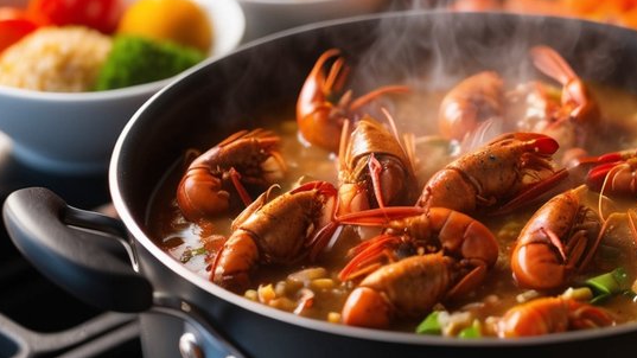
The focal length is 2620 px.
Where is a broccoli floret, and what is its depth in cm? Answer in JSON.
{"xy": [144, 61], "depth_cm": 115.6}
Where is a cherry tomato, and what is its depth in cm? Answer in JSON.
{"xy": [76, 2], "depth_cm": 121.0}
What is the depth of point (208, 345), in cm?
86.8
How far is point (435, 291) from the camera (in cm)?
90.9
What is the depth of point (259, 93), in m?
1.021
